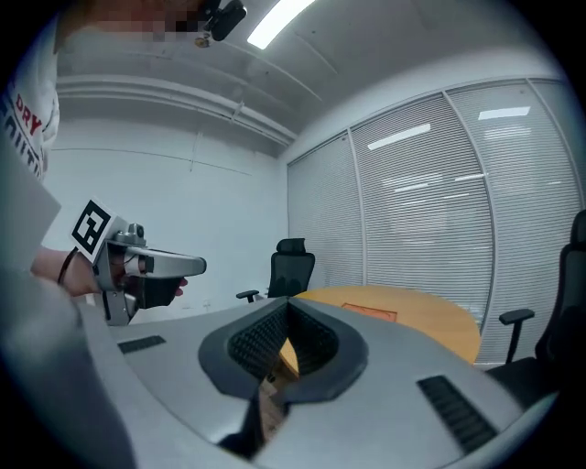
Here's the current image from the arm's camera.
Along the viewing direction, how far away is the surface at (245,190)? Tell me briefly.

About 1.98 m from the camera.

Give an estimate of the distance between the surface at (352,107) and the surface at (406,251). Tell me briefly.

Around 1.75 m, point to point.

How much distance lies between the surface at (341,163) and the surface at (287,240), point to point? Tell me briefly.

1.08 m

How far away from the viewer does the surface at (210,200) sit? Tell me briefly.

Somewhere near 1.64 m.

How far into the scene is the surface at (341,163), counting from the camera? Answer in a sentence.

The depth is 1.47 m.

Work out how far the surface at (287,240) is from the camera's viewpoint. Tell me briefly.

About 1.50 m.

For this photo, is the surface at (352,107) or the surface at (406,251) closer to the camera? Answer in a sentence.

That's the surface at (406,251).

